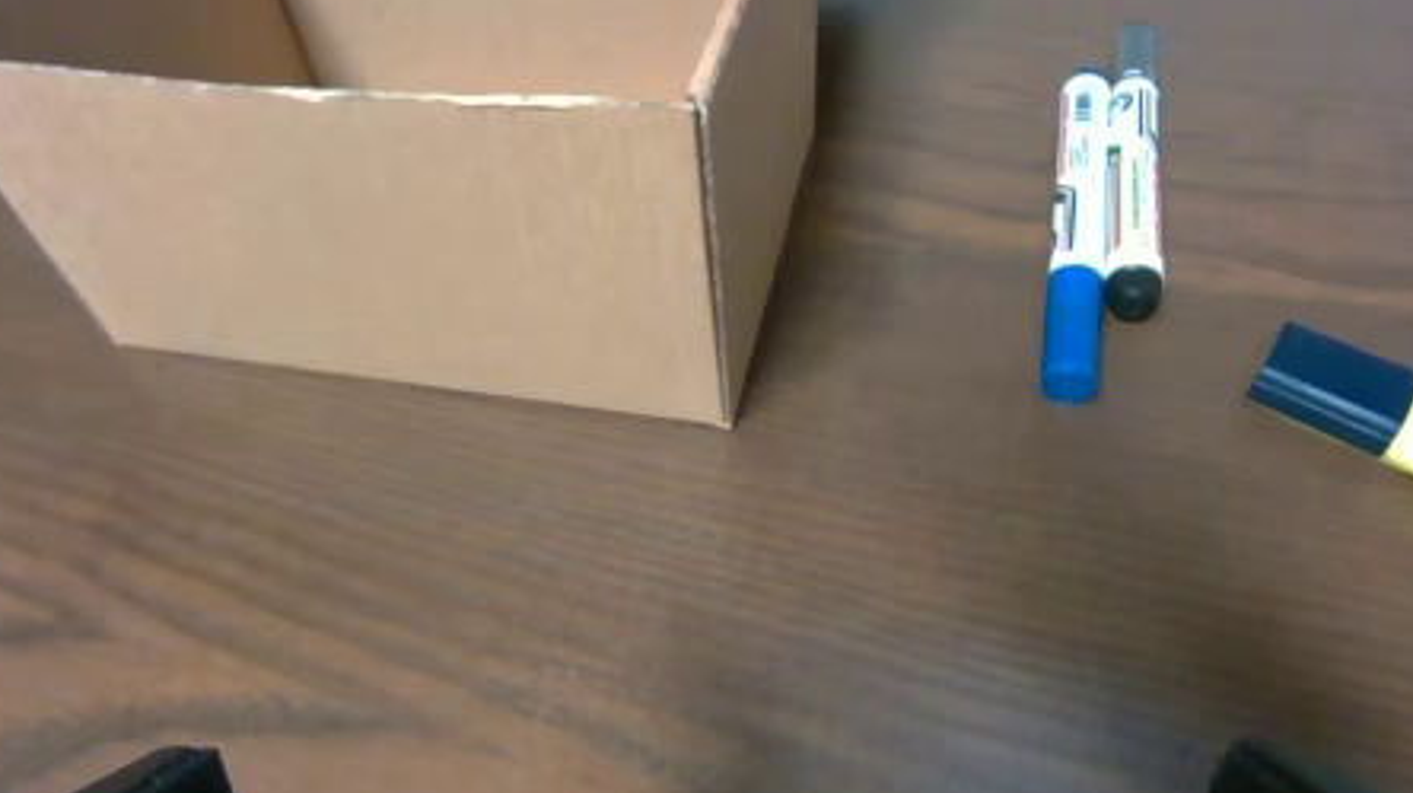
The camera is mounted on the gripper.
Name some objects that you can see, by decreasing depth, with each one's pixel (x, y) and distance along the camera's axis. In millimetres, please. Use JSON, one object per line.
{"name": "black whiteboard marker", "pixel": [1134, 288], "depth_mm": 278}
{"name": "blue whiteboard marker", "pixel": [1074, 300], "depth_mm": 274}

